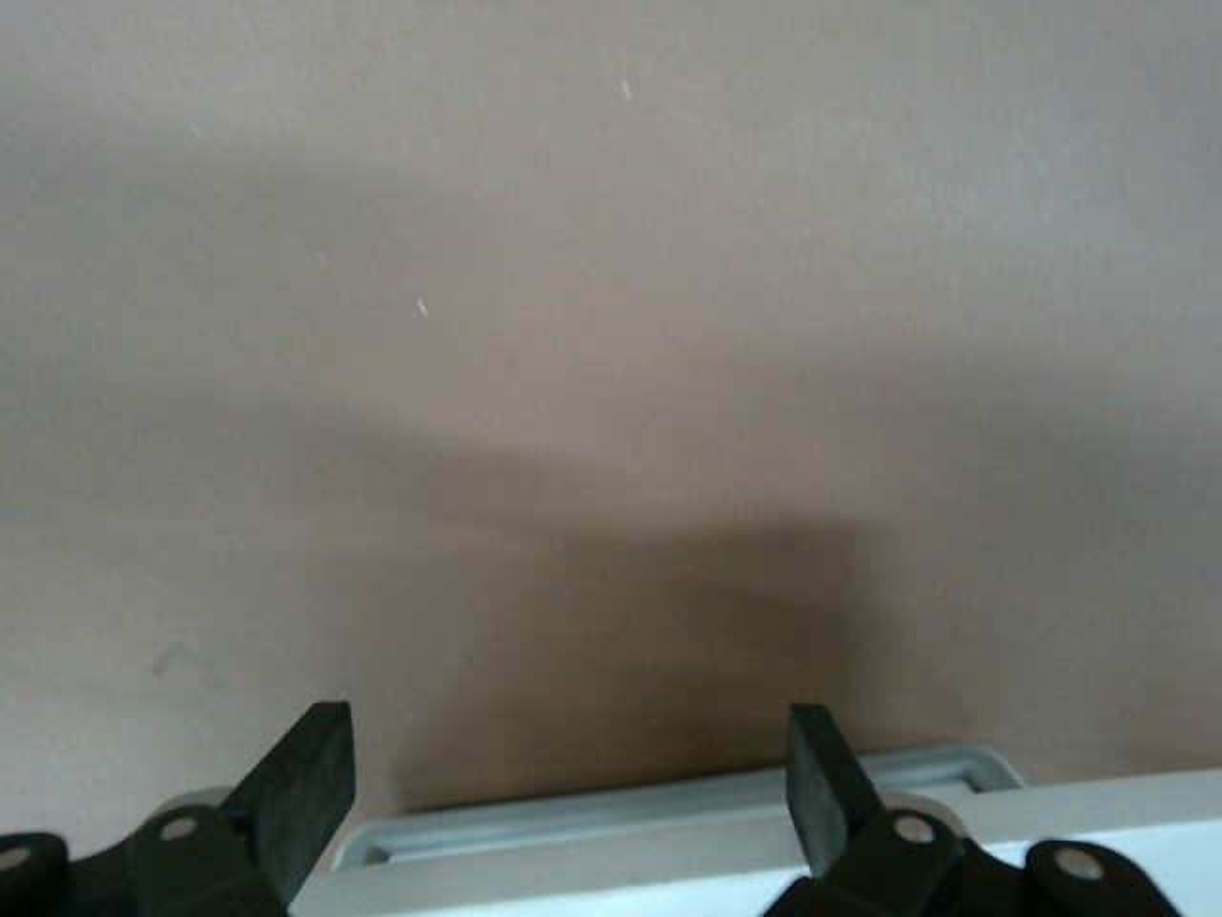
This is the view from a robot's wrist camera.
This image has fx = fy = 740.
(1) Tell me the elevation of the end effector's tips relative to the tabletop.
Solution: 0.123 m
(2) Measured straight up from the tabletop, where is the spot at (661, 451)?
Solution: 0.000 m
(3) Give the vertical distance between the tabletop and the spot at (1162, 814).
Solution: 0.126 m
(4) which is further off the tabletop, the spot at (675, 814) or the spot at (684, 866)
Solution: The spot at (684, 866)
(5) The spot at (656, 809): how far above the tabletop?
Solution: 0.020 m
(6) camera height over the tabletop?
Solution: 0.255 m
